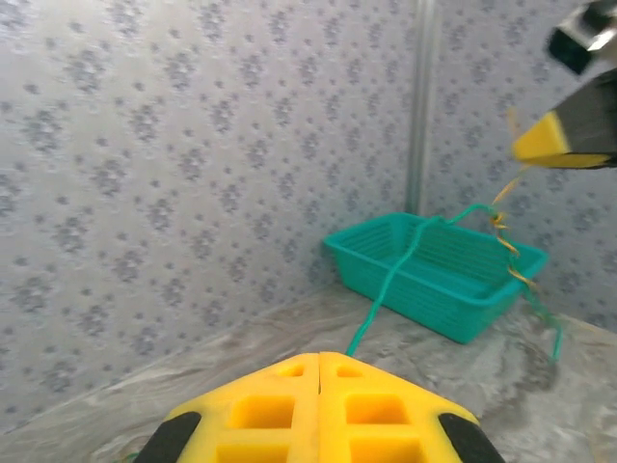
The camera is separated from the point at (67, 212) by 471 mm.
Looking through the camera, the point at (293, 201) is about 710 mm away.
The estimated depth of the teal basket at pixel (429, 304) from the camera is 613 mm.
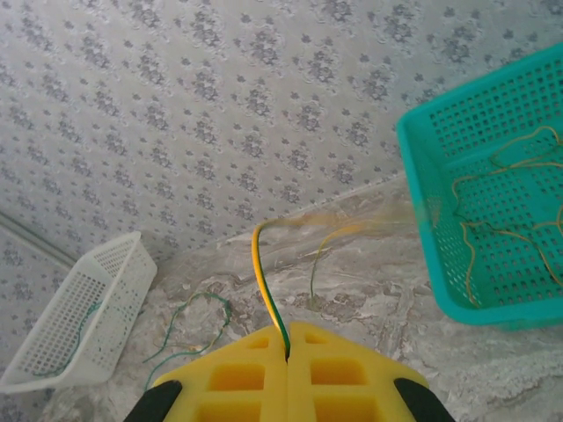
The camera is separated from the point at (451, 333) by 384 mm.
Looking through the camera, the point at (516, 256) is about 395 mm away.
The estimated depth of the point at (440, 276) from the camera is 322 mm.
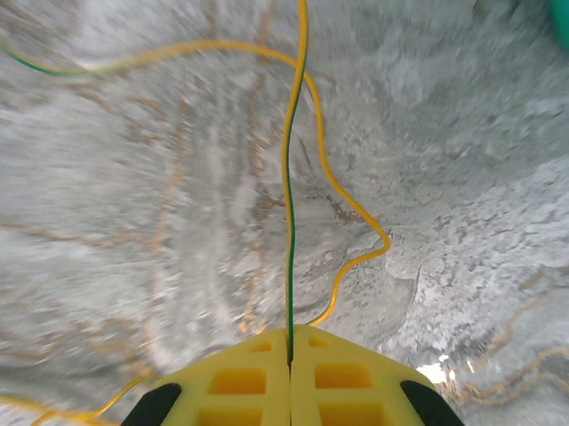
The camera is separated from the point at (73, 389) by 135 mm.
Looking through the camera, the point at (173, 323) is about 129 mm away.
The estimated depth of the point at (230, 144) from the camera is 120 mm.
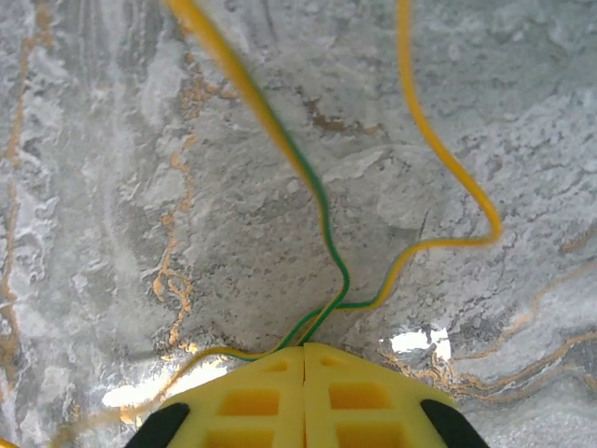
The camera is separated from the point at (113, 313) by 90 mm.
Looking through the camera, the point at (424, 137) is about 80 mm away.
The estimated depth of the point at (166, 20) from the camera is 74 mm.
